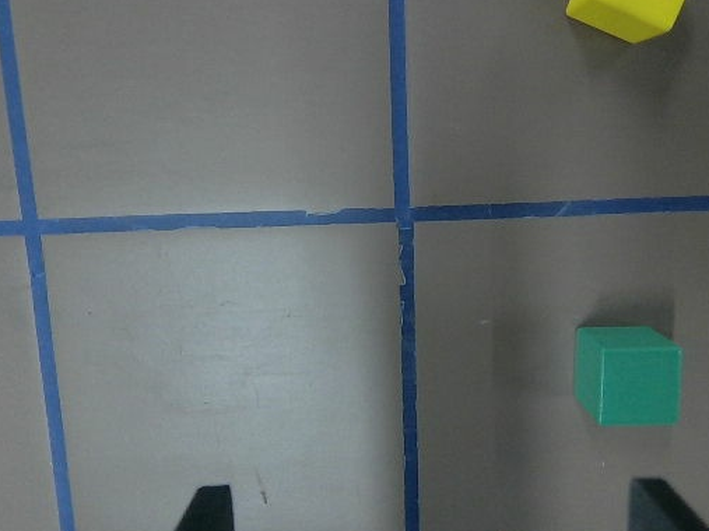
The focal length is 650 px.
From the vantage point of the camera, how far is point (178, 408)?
449 millimetres

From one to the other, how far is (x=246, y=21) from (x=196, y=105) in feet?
0.199

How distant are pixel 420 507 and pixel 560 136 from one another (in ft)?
0.895

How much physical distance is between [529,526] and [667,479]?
10.3cm

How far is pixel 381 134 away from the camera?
0.411 metres

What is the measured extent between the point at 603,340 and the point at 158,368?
0.962 ft

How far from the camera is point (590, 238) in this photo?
0.420m

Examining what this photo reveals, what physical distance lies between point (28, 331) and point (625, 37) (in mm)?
427

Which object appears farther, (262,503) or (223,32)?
(262,503)

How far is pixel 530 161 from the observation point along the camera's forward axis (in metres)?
0.412

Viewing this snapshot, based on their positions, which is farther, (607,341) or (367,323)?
(367,323)

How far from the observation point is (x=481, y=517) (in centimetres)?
45.8

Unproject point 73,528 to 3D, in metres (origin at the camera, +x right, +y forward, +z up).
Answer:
(-0.199, 0.467, -0.187)

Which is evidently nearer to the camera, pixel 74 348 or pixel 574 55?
pixel 574 55

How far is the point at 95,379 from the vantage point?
0.446 meters

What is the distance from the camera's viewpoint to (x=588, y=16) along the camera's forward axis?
0.376 metres

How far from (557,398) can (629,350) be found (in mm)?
73

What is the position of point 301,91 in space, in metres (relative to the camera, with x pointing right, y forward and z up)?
(-0.033, 0.408, 0.110)

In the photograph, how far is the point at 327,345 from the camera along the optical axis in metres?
0.438

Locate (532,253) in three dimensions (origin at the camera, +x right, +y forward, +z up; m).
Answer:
(0.117, 0.423, 0.008)

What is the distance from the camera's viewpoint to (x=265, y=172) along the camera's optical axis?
0.418 metres
